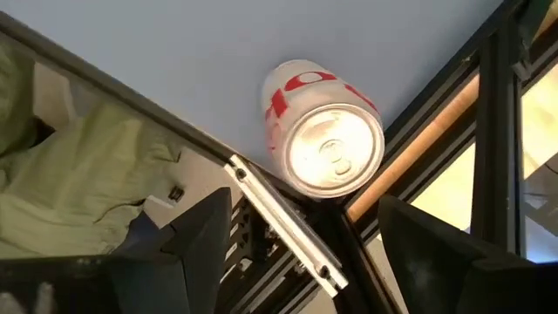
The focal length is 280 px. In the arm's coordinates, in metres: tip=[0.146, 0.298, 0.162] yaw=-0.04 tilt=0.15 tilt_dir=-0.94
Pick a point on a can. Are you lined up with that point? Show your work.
Can: at (324, 130)
Where the gripper would land: (294, 154)
Error right in the image ≈ 0.016 m
Error up in the image ≈ 0.013 m
Image right, in the arm's axes = (cos(yaw), sin(yaw)) = (cos(-0.04), sin(-0.04)) = (0.999, -0.040)
Image up, in the arm's axes = (-sin(yaw), cos(yaw)) = (0.040, 0.999)
Move = error right × image right + error up × image up = 0.016 × (0.999, -0.040) + 0.013 × (0.040, 0.999) = (0.017, 0.012) m
Goal = tip + move = (0.146, 0.298) + (0.017, 0.012) = (0.163, 0.310) m
Distance to move = √(0.017² + 0.012²) = 0.021 m
Lined up (within 0.02 m)? 0.021 ≥ 0.02, so no
